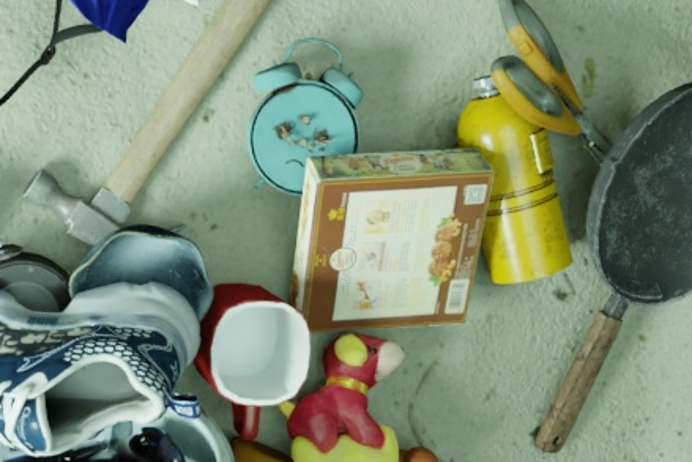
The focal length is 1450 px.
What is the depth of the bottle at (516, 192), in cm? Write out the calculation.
Edge pixels: (488, 76), (535, 280)
Real span ≈ 17.1 cm
Span in pixels = sqrt((535 - 488)^2 + (280 - 76)^2) = 209 px
Depth = focal length * real span / span in pixels = 1450 * 17.1 / 209 = 118.6 cm
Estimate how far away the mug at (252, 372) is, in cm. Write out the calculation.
Edge pixels: (250, 283), (250, 441)
Real span ≈ 12.5 cm
Span in pixels = 441 - 283 = 158 px
Depth = focal length * real span / span in pixels = 1450 * 12.5 / 158 = 114.7 cm
